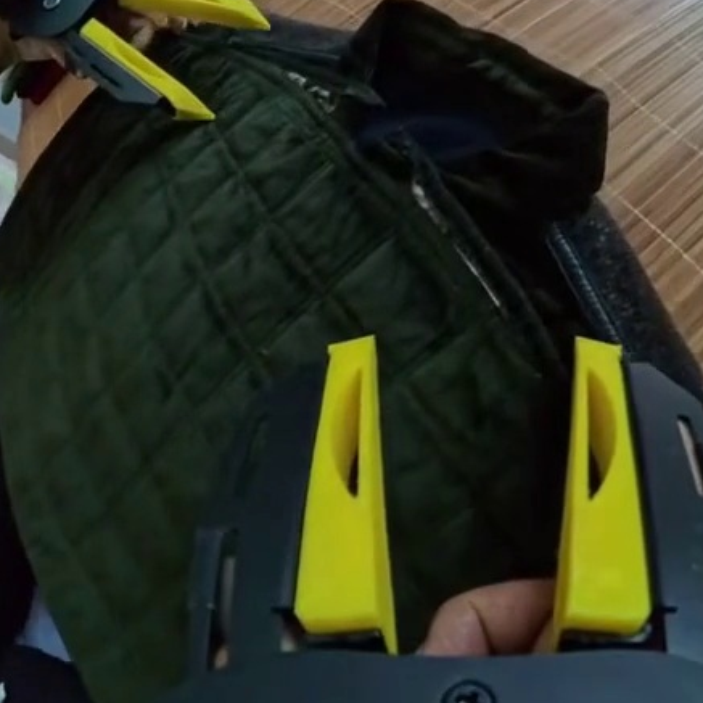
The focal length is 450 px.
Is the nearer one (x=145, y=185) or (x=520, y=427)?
(x=520, y=427)

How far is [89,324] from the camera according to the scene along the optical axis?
1.011ft

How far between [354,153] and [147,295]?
158 mm

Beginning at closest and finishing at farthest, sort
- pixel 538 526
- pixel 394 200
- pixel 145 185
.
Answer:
1. pixel 538 526
2. pixel 394 200
3. pixel 145 185

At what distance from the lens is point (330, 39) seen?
0.309 m

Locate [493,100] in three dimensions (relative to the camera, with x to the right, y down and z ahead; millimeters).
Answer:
(71, -141, 220)

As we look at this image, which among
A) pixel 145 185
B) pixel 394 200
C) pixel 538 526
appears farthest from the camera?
pixel 145 185

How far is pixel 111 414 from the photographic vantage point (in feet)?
0.901

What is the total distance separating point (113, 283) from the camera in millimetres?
305

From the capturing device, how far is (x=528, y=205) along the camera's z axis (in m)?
0.199

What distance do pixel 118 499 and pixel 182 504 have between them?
5.6cm

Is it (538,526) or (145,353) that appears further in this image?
(145,353)

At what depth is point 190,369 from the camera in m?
0.253

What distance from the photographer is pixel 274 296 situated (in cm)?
23.9

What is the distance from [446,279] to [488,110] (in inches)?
4.15

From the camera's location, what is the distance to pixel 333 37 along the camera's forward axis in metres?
0.310

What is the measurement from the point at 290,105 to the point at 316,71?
1.36 inches

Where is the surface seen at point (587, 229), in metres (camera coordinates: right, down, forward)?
(0.110, -0.061, 0.190)

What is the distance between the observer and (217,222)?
27.2cm

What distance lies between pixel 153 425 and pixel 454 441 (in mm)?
176

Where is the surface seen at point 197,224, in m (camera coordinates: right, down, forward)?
(-0.101, -0.079, 0.280)

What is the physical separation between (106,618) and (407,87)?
379mm

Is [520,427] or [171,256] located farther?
[171,256]
